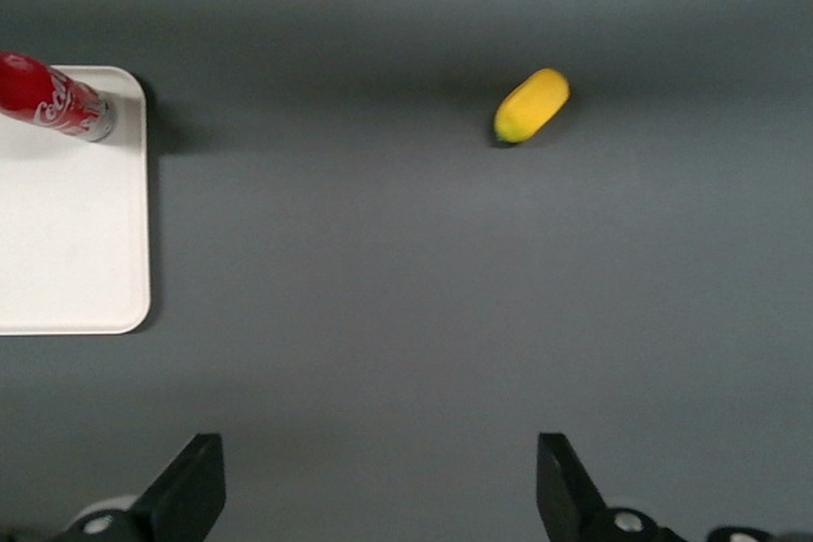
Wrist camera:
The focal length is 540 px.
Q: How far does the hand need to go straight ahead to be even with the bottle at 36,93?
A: 11.2 in
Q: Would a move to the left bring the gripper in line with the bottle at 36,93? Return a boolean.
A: True
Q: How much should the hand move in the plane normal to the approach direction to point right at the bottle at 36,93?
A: 11.3 in to the left / 5.9 in up
